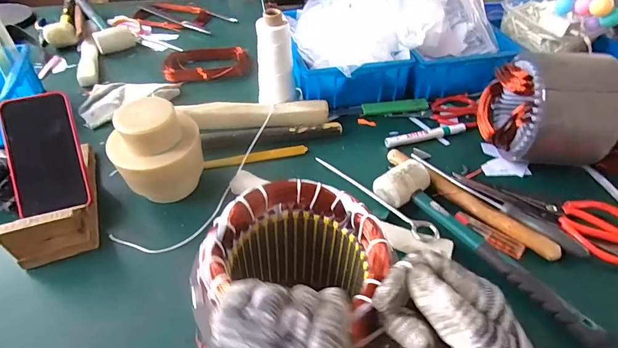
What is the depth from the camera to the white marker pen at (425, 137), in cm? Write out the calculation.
Edges: (384, 143), (466, 127)
Physical size across the view ≈ 13.9 cm
Apparent size = √((466 - 384)² + (143 - 127)²) = 84 px
Focal length ≈ 370 px
Depth = focal length × physical size / apparent size = 370 × 13.9 / 84 = 61.2 cm
